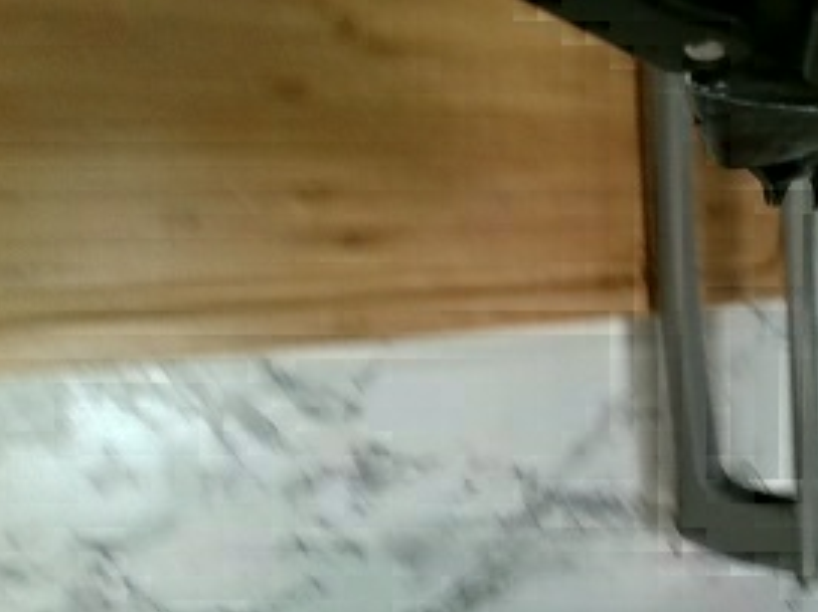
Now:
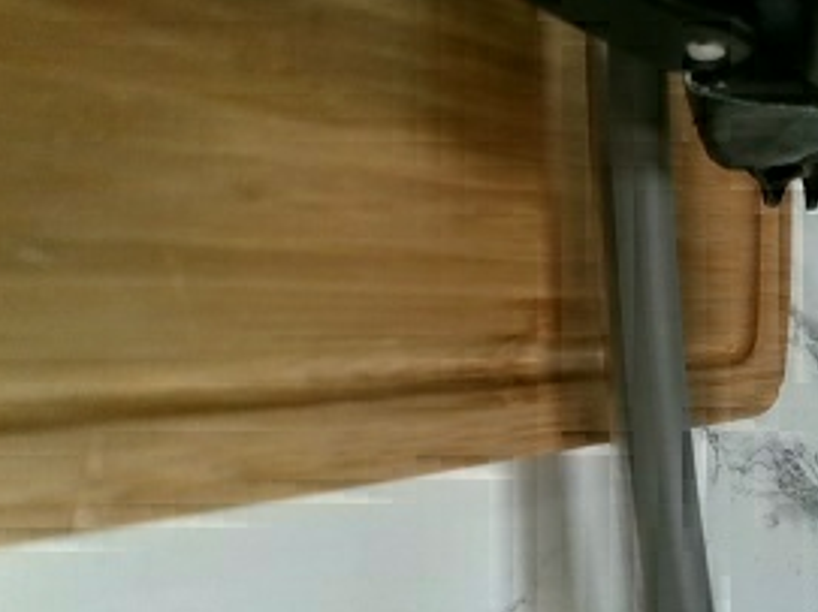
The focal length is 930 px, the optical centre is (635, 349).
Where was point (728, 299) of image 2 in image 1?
[768, 233]
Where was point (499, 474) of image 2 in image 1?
[633, 328]
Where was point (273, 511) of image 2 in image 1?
[525, 337]
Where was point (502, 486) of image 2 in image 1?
[634, 334]
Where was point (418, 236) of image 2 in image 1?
[587, 210]
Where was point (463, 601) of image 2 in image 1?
[614, 389]
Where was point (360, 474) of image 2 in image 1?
[562, 321]
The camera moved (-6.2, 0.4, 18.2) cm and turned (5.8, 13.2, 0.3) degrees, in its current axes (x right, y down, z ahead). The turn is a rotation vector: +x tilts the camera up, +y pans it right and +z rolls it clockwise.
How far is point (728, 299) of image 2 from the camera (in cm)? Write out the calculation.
Match in image 1: (768, 233)
Lens distortion: small
Without the rotation = (768, 233) rotated by (-5.8, -13.2, -0.3) degrees = (552, 328)
Shift in x = 552 - 728 = -176 px
Pixels from centre = 552 - 635 = -83 px
Depth = (focal length * move right - pixels from centre * move ahead) / shift = (930 * (-6.2) - (-83) * 18.2) / (-176) = (-5766 - (-1510.6)) / (-176) = -4255.4 / (-176) = 24.2 cm
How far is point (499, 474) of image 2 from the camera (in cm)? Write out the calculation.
Match in image 1: (633, 328)
Lens distortion: small
Without the rotation = (633, 328) rotated by (-5.8, -13.2, -0.3) degrees = (414, 424)
Shift in x = 414 - 499 = -85 px
Pixels from centre = 414 - 635 = -221 px
Depth = (focal length * move right - pixels from centre * move ahead) / shift = (930 * (-6.2) - (-221) * 18.2) / (-85) = (-5766 - (-4022.2)) / (-85) = -1743.8 / (-85) = 20.5 cm
